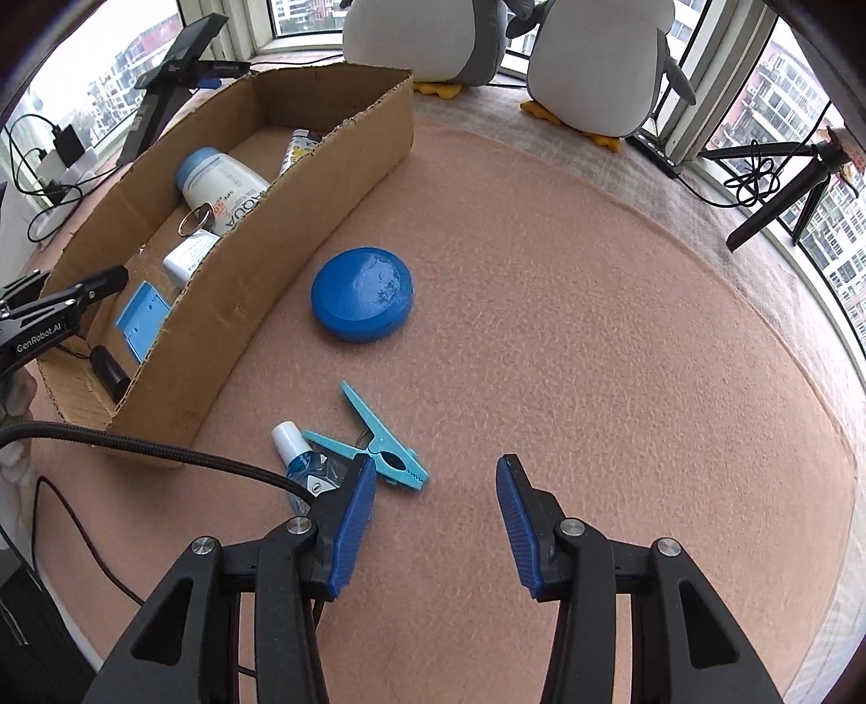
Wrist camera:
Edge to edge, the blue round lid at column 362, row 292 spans 48 millimeters.
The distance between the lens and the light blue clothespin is 134 millimeters.
